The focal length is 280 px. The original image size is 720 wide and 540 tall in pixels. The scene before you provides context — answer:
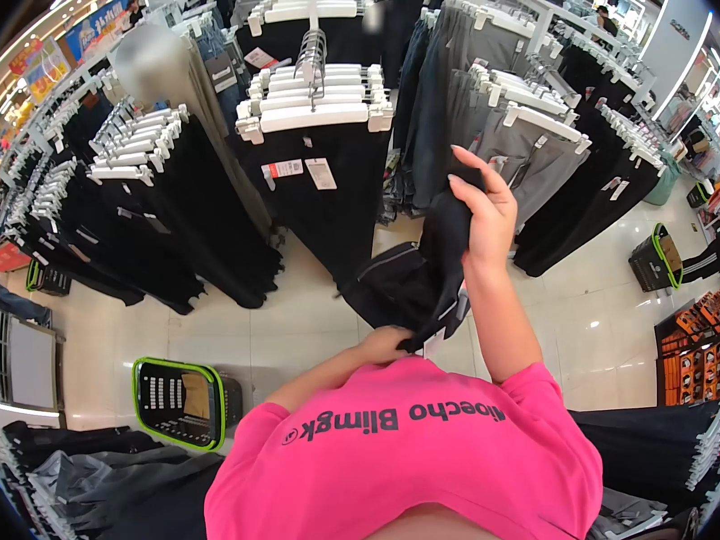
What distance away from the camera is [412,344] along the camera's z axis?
53.2 centimetres

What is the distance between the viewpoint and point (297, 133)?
0.493 meters

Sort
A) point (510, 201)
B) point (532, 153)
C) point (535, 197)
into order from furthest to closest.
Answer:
point (535, 197) → point (532, 153) → point (510, 201)

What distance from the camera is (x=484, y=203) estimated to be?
239mm

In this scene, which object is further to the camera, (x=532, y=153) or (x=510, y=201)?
(x=532, y=153)

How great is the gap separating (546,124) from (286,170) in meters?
0.621

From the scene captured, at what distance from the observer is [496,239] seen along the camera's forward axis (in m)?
0.244

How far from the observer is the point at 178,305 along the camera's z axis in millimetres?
1502

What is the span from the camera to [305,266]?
1.641m

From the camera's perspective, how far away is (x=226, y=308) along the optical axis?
1.500m

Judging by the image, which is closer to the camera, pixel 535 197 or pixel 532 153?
pixel 532 153

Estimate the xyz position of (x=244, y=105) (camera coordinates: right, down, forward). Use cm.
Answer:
(-23.0, -32.0, 43.9)

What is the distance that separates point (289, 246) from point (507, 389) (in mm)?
1539

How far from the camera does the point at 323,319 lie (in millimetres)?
1539

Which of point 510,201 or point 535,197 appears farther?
point 535,197

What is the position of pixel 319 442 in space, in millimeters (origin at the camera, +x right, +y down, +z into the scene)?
(-40, 165, 226)

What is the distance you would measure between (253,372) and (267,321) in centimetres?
31.4

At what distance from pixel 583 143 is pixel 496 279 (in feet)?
1.958

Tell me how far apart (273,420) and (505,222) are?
14.21 inches

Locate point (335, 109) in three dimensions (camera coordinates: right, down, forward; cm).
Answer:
(-4.7, -29.3, 44.3)

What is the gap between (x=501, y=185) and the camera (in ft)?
0.795

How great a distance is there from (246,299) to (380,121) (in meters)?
1.152

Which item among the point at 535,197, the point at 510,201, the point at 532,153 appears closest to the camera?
the point at 510,201
